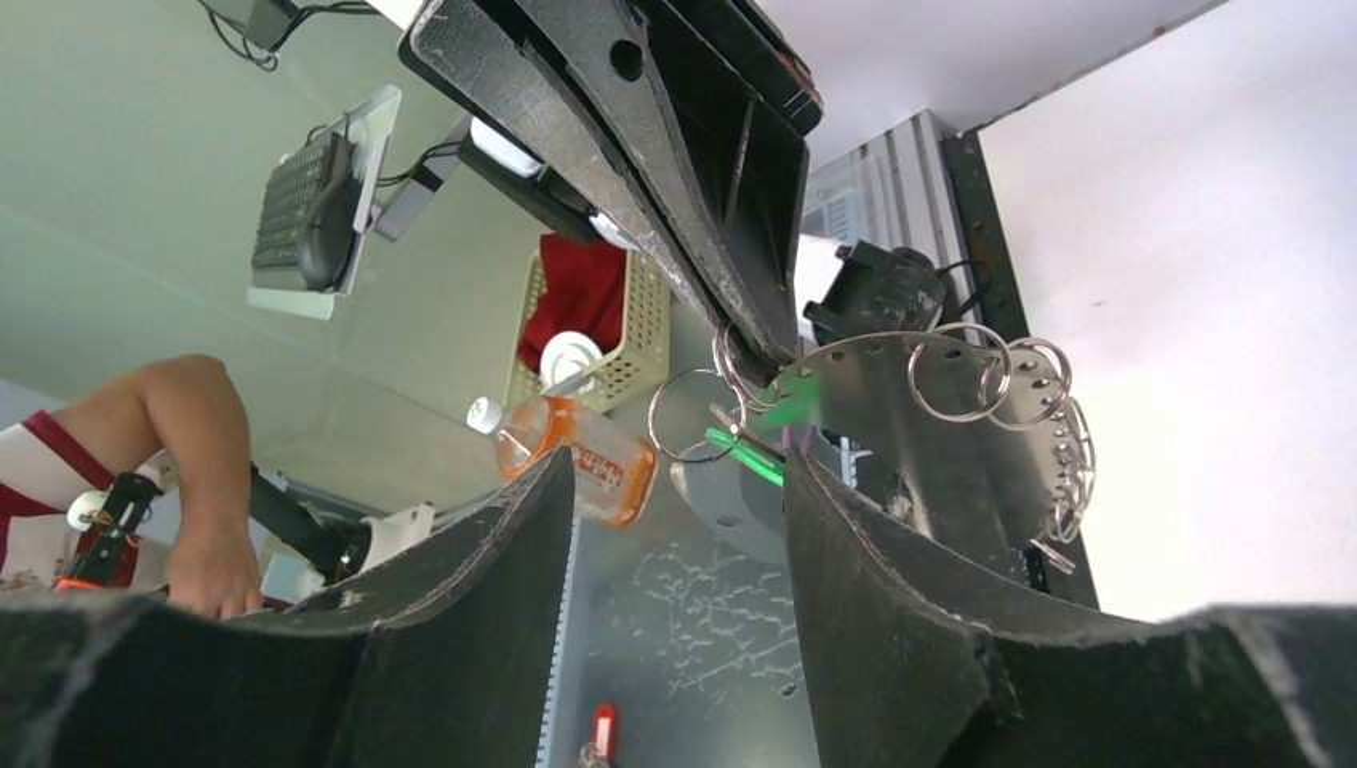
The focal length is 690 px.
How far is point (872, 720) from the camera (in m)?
0.081
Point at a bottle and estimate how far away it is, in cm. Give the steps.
Position in the image: (549, 423)
Edge pixels: (473, 406), (649, 494)
Size in the image = √((649 − 473)² + (494 − 406)²) = 197 px
Actual size ≈ 19.9 cm
Depth = focal length × actual size / size in the image = 690 × 19.9 / 197 = 69.7 cm
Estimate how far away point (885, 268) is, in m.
0.461
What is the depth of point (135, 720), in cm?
3.4
